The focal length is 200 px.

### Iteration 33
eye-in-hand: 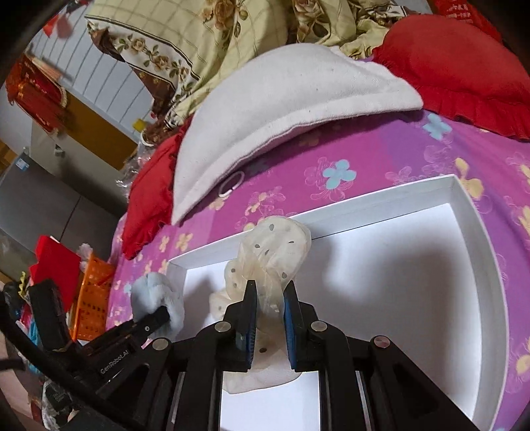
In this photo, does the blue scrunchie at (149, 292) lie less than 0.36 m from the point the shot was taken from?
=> Yep
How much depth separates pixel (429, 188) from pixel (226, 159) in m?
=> About 0.15 m.
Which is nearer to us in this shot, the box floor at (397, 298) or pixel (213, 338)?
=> Pixel (213, 338), it seems.
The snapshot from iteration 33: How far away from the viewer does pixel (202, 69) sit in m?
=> Roughly 0.56 m from the viewpoint.

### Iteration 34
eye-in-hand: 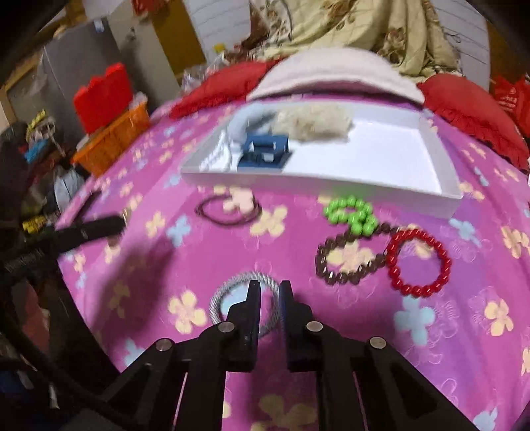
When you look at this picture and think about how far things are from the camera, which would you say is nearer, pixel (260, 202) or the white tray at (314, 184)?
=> I'd say the white tray at (314, 184).
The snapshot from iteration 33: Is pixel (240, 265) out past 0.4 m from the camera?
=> Nope
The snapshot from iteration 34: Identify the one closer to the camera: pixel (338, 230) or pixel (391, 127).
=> Closer: pixel (338, 230)
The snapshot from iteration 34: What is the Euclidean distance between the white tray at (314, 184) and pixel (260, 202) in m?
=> Around 0.06 m.
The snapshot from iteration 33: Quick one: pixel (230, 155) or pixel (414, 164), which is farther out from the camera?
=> The farther one is pixel (230, 155).
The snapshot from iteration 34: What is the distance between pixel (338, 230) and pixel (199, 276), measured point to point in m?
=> Roughly 0.13 m.
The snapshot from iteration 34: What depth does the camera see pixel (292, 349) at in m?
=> It's about 0.07 m away.
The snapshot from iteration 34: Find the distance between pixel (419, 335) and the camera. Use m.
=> 0.10 m.
